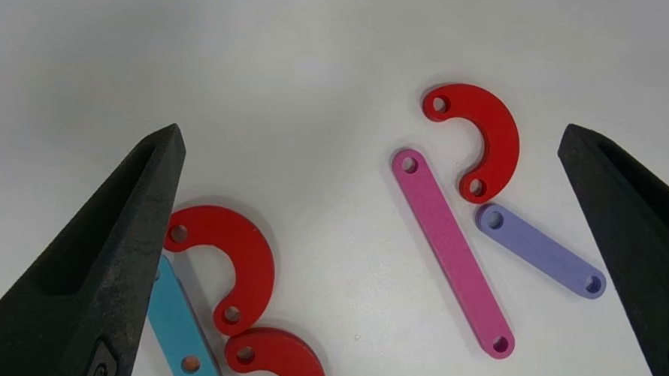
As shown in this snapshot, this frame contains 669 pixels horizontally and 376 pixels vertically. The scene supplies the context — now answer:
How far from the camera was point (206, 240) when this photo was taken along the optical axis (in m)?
0.253

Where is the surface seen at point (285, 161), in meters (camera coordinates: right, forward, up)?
(-0.026, 0.262, 0.014)

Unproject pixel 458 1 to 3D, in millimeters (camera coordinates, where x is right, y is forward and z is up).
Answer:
(71, 270, 106)

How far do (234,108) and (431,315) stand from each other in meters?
0.158

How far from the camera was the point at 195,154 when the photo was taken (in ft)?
0.840

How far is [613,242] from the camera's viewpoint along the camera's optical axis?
0.100m

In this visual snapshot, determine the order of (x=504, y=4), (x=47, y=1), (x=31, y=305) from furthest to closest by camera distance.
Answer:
(x=504, y=4) > (x=47, y=1) > (x=31, y=305)

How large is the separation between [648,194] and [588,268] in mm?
211

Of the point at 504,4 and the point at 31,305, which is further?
the point at 504,4

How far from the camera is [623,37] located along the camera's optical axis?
283 millimetres

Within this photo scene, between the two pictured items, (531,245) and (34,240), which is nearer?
(34,240)

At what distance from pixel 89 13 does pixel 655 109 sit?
32.8cm

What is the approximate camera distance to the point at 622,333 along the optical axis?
29.1cm

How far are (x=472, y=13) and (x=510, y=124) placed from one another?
0.220 ft

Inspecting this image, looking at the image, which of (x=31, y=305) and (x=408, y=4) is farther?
(x=408, y=4)

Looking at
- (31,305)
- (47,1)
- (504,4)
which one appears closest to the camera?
(31,305)

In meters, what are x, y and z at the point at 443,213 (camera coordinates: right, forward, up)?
(0.061, 0.269, -0.014)

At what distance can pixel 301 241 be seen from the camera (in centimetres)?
26.5

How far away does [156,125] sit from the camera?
0.831 ft

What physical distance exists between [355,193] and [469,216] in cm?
6.7

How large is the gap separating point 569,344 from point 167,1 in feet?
0.979

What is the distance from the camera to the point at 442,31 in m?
0.269

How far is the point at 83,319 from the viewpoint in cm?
7.2
